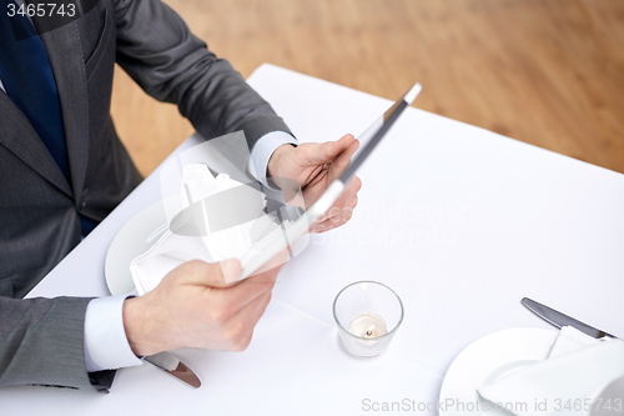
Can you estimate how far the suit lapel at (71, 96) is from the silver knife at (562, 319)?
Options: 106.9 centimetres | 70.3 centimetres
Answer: 70.3 centimetres
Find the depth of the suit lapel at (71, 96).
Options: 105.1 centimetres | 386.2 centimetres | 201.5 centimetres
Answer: 105.1 centimetres
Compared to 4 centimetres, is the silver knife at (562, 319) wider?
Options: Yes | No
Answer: No
